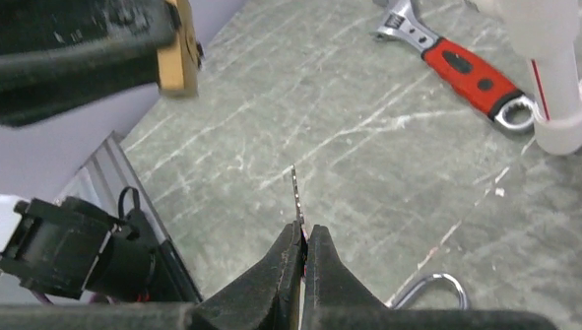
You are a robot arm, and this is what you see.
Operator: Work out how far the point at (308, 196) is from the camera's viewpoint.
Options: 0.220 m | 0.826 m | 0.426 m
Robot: 0.426 m
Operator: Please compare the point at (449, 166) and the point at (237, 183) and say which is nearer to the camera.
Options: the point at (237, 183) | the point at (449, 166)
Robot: the point at (449, 166)
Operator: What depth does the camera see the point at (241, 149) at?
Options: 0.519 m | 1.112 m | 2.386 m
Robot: 0.519 m
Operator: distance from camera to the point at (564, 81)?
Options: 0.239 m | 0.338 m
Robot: 0.239 m
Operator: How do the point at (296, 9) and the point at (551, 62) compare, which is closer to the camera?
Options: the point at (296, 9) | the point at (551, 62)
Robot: the point at (551, 62)
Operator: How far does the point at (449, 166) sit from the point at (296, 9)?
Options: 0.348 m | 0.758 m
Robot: 0.348 m
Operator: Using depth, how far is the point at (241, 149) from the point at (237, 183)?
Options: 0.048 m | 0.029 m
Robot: 0.048 m
